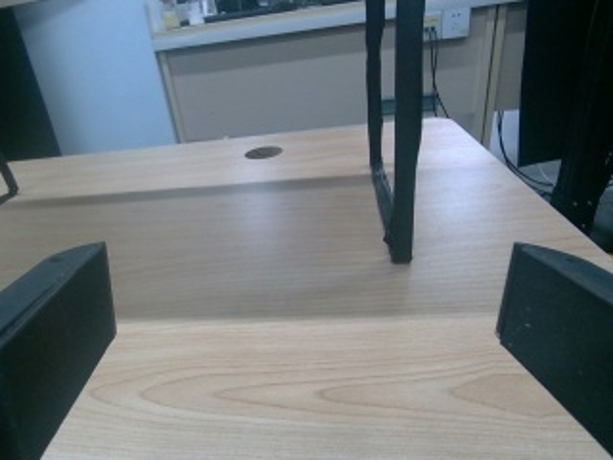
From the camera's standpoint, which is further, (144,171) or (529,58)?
(529,58)

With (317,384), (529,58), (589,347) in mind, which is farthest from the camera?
(529,58)

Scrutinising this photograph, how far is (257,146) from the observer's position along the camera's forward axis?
1.852ft

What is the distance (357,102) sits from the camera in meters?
1.621

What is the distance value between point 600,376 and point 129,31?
179.3 centimetres

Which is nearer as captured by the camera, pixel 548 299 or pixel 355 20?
pixel 548 299

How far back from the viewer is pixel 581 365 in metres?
0.078

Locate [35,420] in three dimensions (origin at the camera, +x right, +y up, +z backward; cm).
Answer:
(-4.2, -3.0, -6.1)

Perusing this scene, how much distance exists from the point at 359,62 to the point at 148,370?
153.5cm

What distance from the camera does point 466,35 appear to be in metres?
1.487

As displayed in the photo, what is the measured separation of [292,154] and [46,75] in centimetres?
155.7

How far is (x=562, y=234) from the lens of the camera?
0.297 m

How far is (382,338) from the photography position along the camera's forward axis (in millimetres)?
220

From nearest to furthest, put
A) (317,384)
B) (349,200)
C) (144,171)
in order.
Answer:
(317,384), (349,200), (144,171)

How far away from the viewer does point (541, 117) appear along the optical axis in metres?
1.377

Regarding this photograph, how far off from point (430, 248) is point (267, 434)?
0.174m

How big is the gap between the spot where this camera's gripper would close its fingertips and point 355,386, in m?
0.106

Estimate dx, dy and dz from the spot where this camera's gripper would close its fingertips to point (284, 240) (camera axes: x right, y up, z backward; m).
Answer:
(-0.016, -0.002, -0.208)

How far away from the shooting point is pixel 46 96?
5.259 feet

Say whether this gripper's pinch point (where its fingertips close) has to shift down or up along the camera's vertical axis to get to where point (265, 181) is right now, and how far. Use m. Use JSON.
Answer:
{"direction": "up", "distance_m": 0.059}

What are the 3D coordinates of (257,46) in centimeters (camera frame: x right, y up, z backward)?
(-18.5, 68.6, -154.6)

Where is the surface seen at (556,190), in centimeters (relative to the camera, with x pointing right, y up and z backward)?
(81.5, 12.9, -144.3)

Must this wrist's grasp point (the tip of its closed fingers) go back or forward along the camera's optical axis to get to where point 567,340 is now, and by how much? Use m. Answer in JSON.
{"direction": "back", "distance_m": 0.032}

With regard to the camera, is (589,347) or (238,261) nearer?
(589,347)

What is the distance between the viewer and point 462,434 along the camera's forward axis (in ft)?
0.554

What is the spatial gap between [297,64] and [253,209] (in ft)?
4.371

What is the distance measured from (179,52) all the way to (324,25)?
0.562 meters
